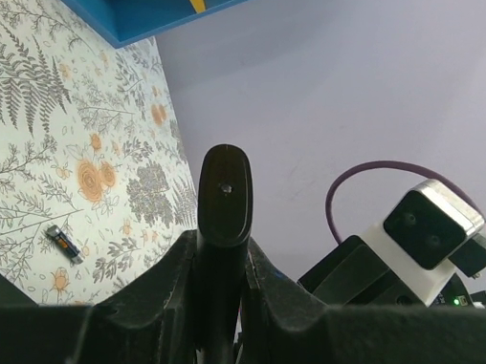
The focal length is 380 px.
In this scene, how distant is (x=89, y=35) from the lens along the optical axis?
47.0cm

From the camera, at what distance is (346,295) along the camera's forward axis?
214mm

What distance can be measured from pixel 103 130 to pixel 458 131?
24.85 inches

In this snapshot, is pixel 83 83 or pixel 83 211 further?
pixel 83 83

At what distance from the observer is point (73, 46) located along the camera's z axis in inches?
16.57

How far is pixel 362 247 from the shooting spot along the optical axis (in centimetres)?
23.1

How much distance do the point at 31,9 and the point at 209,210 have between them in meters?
0.378

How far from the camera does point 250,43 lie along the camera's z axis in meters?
0.773

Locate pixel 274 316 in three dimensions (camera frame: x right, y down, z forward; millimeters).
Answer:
(6, 25, 68)

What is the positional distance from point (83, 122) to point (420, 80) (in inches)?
24.17

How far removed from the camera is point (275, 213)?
775 mm

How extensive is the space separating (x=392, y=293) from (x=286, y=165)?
56.3 cm

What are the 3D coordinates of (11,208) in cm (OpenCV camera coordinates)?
(-17.2, 2.0, 26.8)

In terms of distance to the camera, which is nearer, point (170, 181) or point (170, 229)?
point (170, 229)

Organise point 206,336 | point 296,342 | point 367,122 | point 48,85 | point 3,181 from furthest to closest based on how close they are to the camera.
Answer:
point 367,122
point 48,85
point 3,181
point 206,336
point 296,342

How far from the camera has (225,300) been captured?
0.098 m

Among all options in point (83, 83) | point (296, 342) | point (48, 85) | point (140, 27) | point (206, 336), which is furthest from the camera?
point (140, 27)

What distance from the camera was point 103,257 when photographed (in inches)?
14.42

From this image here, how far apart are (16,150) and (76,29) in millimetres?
217

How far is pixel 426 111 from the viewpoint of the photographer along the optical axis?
0.725 m

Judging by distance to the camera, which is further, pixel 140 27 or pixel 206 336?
pixel 140 27

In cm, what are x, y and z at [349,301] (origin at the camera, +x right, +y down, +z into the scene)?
(6.0, 6.8, 21.3)

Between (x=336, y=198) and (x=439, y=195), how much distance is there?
21.06 inches
